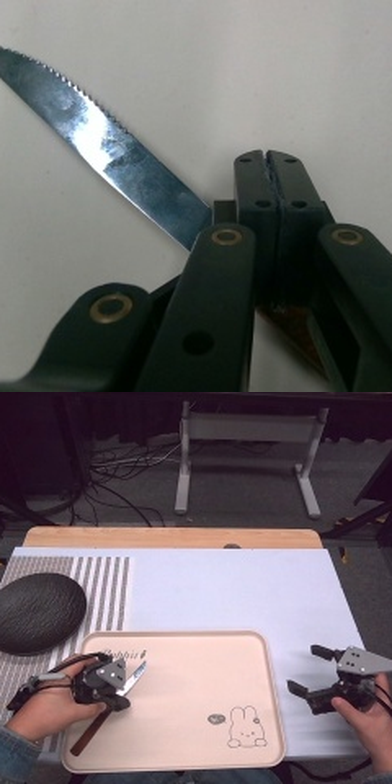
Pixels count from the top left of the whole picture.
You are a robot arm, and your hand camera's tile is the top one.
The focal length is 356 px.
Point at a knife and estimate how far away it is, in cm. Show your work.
Pixel: (93, 136)
Edges: (78, 150), (108, 117)
Size in pixels = sqrt((108 - 78)^2 + (150 - 117)^2) = 45 px
Physical size ≈ 1.4 cm
Depth = focal length * physical size / size in pixels = 356 * 1.4 / 45 = 11.1 cm
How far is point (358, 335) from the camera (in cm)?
5.9
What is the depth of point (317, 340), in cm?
7.9
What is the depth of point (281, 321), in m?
0.093
